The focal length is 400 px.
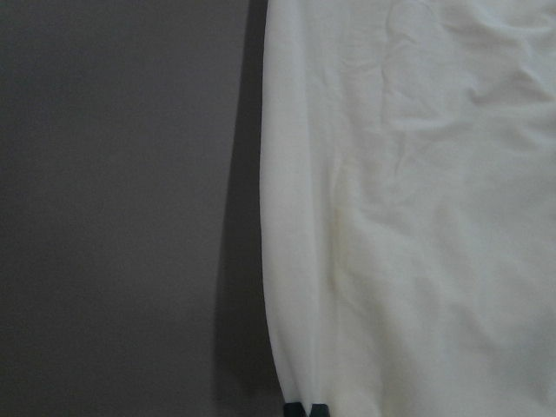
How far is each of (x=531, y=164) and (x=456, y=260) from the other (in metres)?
0.073

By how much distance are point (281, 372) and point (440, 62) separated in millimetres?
196

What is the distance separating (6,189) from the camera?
7.01 inches

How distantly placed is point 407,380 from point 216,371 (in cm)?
8.9

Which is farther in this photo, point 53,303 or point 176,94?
point 176,94

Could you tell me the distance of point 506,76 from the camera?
23.8cm

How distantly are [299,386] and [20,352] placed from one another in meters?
0.115

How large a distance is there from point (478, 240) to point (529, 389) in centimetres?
7.9

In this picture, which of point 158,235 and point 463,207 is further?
point 463,207

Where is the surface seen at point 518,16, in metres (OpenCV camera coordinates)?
(0.150, -0.122, 0.251)

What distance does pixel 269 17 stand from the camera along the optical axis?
0.219 m

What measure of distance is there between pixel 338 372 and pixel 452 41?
20.0 centimetres

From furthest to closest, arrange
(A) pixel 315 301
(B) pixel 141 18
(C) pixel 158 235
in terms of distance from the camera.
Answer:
(B) pixel 141 18, (C) pixel 158 235, (A) pixel 315 301

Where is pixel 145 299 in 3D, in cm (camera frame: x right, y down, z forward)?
(-6.0, 4.0, 18.1)

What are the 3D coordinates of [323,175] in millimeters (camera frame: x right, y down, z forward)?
(23, -19, 209)

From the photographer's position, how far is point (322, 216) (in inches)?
7.99

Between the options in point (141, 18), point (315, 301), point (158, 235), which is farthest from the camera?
point (141, 18)

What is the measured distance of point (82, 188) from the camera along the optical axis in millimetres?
186

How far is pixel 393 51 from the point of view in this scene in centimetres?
23.7

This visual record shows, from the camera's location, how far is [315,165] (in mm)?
209

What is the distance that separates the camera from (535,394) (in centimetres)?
20.4

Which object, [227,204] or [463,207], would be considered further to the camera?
[463,207]

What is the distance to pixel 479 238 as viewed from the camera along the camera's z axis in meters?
0.220
